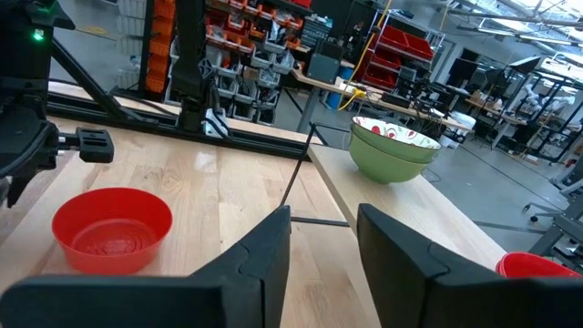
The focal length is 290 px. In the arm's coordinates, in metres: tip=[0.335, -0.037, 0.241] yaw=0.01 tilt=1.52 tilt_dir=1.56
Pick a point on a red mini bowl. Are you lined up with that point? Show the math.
Red mini bowl: pixel (112, 229)
Going straight down, the gripper lands: below the picture
Gap right in the picture ≈ -0.186 m
Gap up in the picture ≈ 0.217 m
Picture right, in the arm's axes = (cos(yaw), sin(yaw)) = (cos(0.01), sin(0.01)) = (1.000, 0.010)
Picture up, in the arm's axes = (-sin(yaw), cos(yaw)) = (-0.010, 1.000)
Move = gap right × picture right + gap up × picture up = -0.186 × (1.000, 0.010) + 0.217 × (-0.010, 1.000) = (-0.188, 0.215) m
New position = tip + move = (0.335, -0.037) + (-0.188, 0.215) = (0.147, 0.178) m
Distance to move = √((-0.188)² + 0.215²) = 0.286 m
Lined up (within 0.02 m)? 0.286 ≥ 0.02, so no
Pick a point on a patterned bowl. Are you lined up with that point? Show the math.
Patterned bowl: pixel (392, 147)
Going straight down, the gripper lands: below the picture
Gap right in the picture ≈ 0.113 m
Gap up in the picture ≈ 0.222 m
Picture right, in the arm's axes = (cos(yaw), sin(yaw)) = (cos(0.01), sin(0.01)) = (1.000, 0.010)
Picture up, in the arm's axes = (-sin(yaw), cos(yaw)) = (-0.010, 1.000)
Move = gap right × picture right + gap up × picture up = 0.113 × (1.000, 0.010) + 0.222 × (-0.010, 1.000) = (0.111, 0.223) m
New position = tip + move = (0.335, -0.037) + (0.111, 0.223) = (0.446, 0.186) m
Distance to move = √(0.111² + 0.223²) = 0.249 m
Lined up (within 0.02 m)? 0.249 ≥ 0.02, so no
